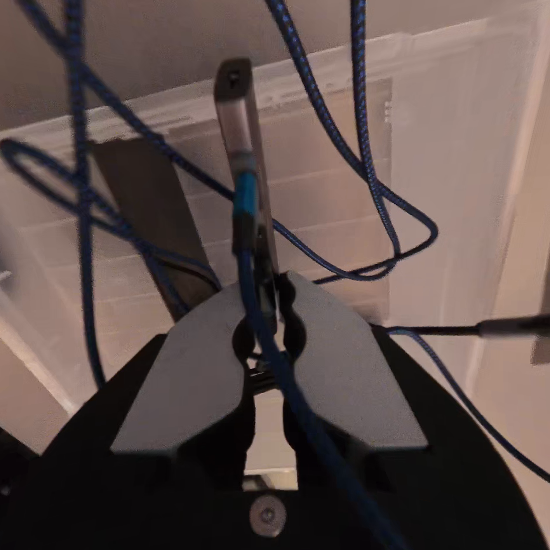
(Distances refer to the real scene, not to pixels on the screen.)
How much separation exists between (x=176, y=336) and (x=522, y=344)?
298 millimetres

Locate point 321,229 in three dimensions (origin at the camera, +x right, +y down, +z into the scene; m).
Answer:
(0.032, -0.030, 0.219)

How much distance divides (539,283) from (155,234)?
268mm

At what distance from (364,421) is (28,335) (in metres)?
0.26

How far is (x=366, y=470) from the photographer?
0.197 ft

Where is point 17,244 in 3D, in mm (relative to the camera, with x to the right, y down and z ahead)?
(-187, -21, 228)

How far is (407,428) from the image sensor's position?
66mm

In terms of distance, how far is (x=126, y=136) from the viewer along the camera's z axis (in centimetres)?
14.2

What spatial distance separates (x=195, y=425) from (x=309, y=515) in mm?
30

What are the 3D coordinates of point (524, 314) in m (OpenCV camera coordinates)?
(0.198, 0.032, 0.248)

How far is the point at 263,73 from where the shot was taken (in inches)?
4.59

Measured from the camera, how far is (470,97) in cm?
17.8

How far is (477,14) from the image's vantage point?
6.36 inches

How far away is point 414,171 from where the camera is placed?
198 mm

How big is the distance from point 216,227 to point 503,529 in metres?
0.20

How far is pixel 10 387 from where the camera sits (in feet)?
1.07

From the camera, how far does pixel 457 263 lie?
22.8cm
